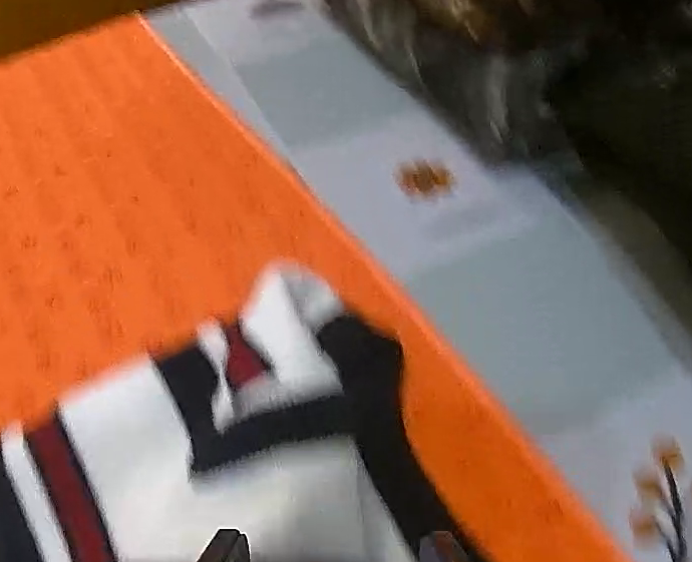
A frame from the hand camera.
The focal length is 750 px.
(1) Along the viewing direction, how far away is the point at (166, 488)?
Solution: Approx. 24.7 centimetres
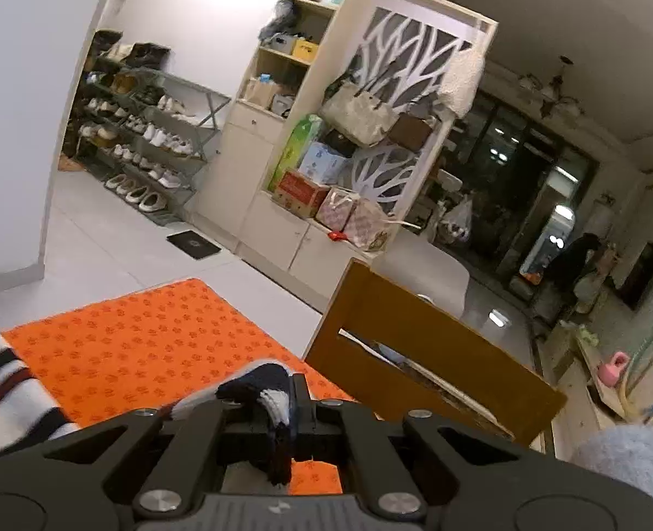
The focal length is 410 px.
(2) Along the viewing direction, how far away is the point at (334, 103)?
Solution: Approx. 229.2 centimetres
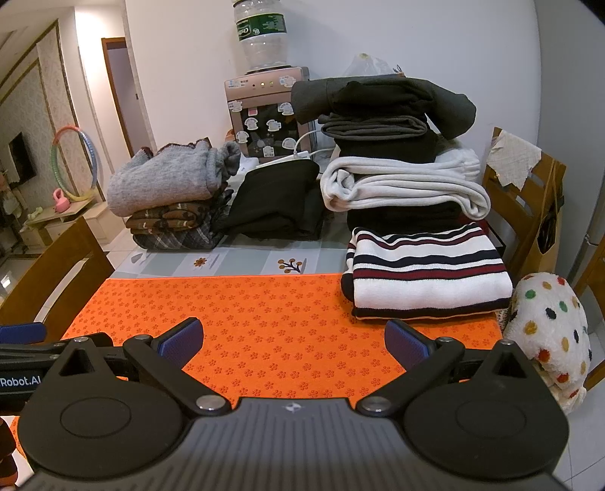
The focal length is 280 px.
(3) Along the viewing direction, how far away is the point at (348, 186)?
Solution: Approx. 46.4 centimetres
